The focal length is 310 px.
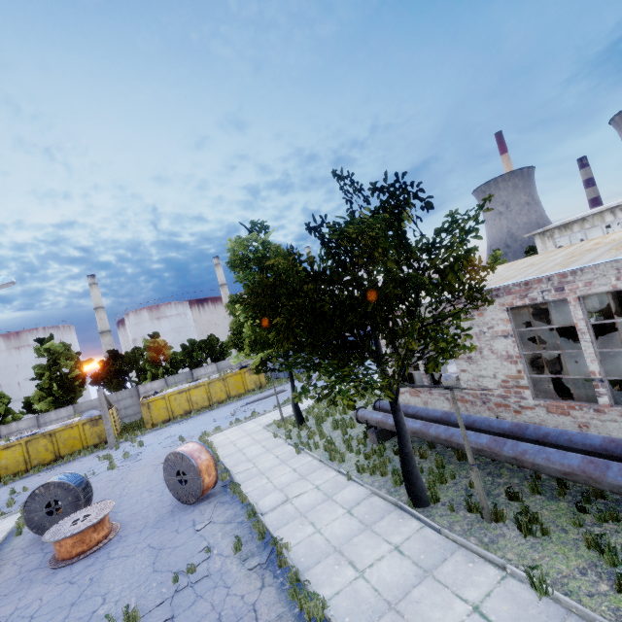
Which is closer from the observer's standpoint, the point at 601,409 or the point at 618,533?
the point at 618,533

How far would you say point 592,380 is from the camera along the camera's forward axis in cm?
863

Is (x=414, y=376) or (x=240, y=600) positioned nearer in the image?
(x=240, y=600)

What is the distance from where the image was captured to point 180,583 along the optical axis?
25.7 feet

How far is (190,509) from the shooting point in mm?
11453

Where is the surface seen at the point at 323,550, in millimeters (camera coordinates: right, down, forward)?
(298, 5886, 7641)

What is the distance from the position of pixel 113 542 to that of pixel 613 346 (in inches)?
899

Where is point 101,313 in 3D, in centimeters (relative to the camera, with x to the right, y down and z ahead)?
(-4015, 47, 5962)

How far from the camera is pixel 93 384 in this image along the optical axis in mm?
36219

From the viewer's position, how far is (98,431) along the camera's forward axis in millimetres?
26375

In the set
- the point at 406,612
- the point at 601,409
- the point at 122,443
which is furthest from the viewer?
the point at 122,443

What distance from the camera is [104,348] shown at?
5900 cm

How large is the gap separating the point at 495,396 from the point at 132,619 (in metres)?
12.2

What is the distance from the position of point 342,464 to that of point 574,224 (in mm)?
28454

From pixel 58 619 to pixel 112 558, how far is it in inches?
78.2

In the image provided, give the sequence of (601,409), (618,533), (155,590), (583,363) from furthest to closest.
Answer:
(583,363) > (601,409) > (155,590) > (618,533)

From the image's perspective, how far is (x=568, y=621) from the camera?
4793 mm

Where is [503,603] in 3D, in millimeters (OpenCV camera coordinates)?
(3293, 4985, 5309)

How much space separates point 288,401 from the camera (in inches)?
925

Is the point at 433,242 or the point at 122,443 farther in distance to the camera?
the point at 122,443

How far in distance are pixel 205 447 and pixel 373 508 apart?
22.8 feet

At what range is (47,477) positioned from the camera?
69.5 ft

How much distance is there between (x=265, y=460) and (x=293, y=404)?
11.7 ft
